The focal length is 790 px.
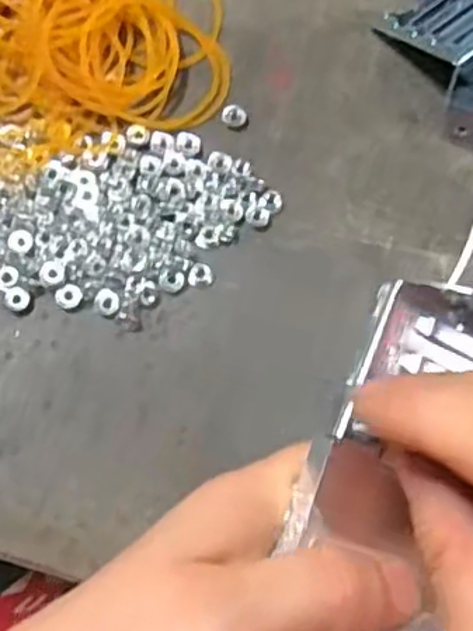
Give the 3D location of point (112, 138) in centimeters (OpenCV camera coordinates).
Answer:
(-4.7, -6.8, 29.6)

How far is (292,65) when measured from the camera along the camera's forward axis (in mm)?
317

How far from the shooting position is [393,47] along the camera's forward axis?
0.32 metres

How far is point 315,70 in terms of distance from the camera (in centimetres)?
31.7

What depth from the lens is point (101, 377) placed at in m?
0.28

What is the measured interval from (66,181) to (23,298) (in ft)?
0.15

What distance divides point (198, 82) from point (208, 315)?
9.6 cm

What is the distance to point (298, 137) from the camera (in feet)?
1.01

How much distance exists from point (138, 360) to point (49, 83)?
10.7cm

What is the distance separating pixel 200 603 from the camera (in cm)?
17.5

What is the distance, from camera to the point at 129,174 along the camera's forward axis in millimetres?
293

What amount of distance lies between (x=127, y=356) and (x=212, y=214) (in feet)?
0.20

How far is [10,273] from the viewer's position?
0.28 meters

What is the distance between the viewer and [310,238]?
0.977 ft

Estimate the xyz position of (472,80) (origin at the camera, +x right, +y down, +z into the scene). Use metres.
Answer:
(0.091, -0.091, 0.308)

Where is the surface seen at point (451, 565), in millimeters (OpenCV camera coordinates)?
(45, 53, 169)

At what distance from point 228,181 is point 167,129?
32 millimetres

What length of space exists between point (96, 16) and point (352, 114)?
10.8 cm
